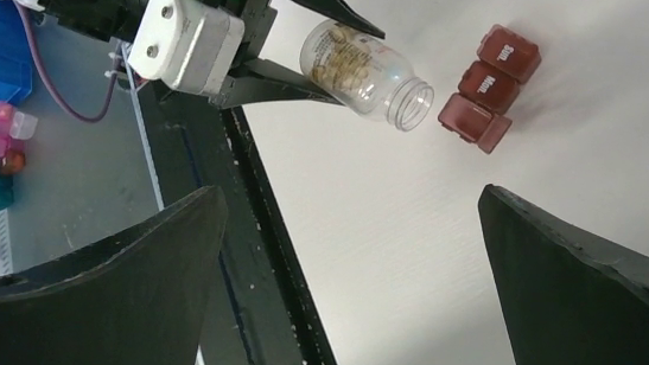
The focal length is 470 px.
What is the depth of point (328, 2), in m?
0.303
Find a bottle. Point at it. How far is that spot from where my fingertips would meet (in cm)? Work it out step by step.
Where the fingertips would meet: at (351, 196), depth ≈ 14.9 cm
Bottle: at (343, 61), depth ≈ 31.2 cm
Forward = object depth - fingertip depth = 31.2 - 14.9 = 16.3 cm
Right of the fingertips ≈ -0.7 cm
Down from the fingertips ≈ -7.3 cm
Distance = √(forward² + right² + down²) = √(16.3² + (-0.7)² + (-7.3)²) = 17.9 cm
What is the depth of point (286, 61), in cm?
48.8
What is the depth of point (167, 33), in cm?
20.6
